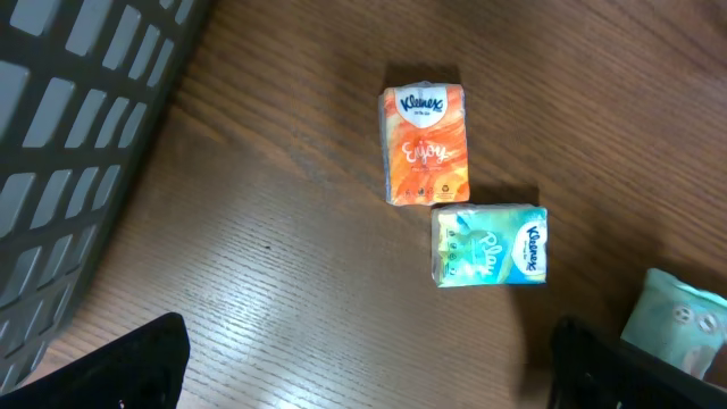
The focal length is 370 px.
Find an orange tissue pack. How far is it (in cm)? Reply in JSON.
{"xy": [420, 107], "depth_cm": 22.9}
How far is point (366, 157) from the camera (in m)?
0.257
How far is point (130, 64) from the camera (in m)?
0.163
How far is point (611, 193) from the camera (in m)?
0.275
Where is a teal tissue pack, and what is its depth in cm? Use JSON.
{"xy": [489, 238], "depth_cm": 23.8}
